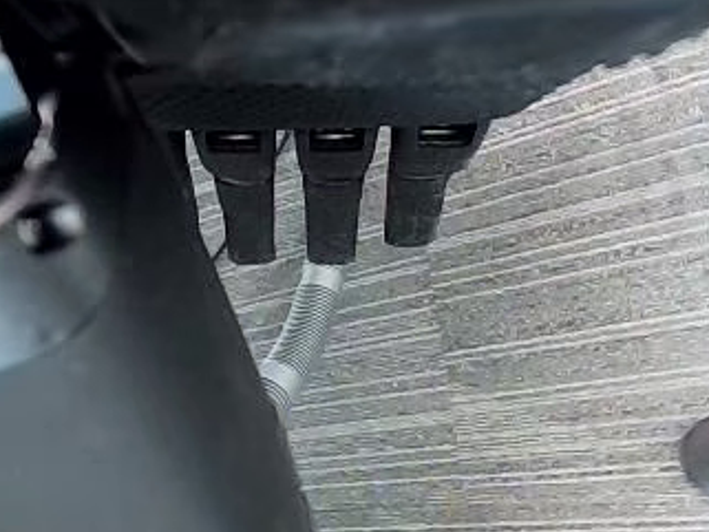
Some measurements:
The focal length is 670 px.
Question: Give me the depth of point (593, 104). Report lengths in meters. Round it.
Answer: 0.66 metres.

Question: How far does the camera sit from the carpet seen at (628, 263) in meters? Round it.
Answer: 0.63 metres.

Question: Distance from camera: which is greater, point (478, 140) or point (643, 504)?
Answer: Point (643, 504).

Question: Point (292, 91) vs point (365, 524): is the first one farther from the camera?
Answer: No.

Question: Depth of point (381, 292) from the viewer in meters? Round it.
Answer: 0.71 metres.

